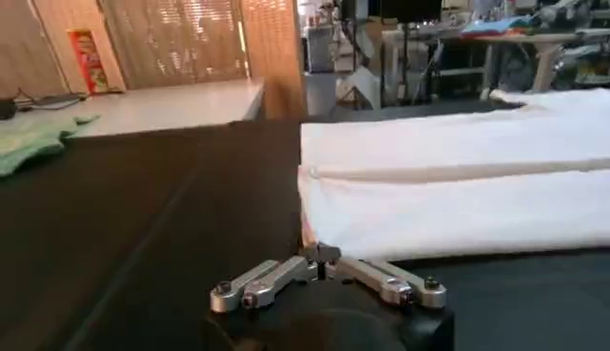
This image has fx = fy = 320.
What depth does the camera see point (x=183, y=43) at?
1. 201.8 centimetres
2. 330.6 centimetres
3. 123.2 centimetres
-> 3.
how far away is point (x=61, y=73) from point (x=53, y=248)
1. 154.5 centimetres
2. 720.9 centimetres
3. 333.8 centimetres
4. 71.6 centimetres
-> 1.
what is distance of point (x=53, y=248) to the camera
1. 29.7 centimetres
2. 4.8 centimetres
3. 16.1 centimetres
4. 8.8 centimetres
-> 1.
Checking: how far is point (x=297, y=133) from my camera right now?
1. 30.8 centimetres
2. 52.0 centimetres
-> 2.
Is point (x=412, y=124) less than 20 centimetres out from the lens?
1. Yes
2. No
-> 2.
